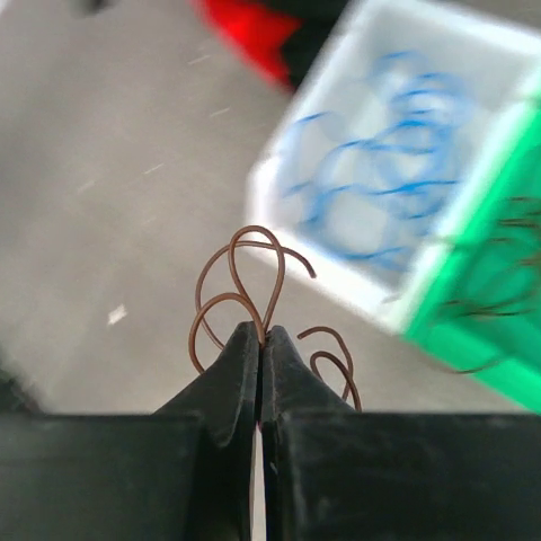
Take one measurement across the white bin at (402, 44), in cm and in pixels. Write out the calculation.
Actual size ≈ 12.5 cm
Opposite edges: (304, 84), (484, 191)
Apparent size = sqrt((484 - 304)^2 + (191 - 84)^2) = 209 px
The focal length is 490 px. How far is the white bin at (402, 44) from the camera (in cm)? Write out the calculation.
Depth = focal length * actual size / apparent size = 490 * 12.5 / 209 = 29.3 cm
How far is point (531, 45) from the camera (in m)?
0.26
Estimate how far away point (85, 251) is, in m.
0.42
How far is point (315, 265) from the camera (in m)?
0.32
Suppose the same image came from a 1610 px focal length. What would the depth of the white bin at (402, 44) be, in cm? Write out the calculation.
Depth = focal length * actual size / apparent size = 1610 * 12.5 / 209 = 96.3 cm
